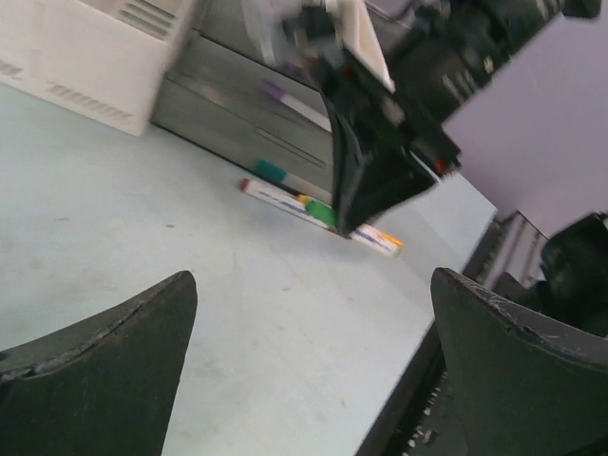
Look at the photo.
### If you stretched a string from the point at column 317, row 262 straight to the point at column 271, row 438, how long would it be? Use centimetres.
15.6 centimeters

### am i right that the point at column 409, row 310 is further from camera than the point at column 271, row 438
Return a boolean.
true

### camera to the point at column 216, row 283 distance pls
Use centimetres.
29.8 centimeters

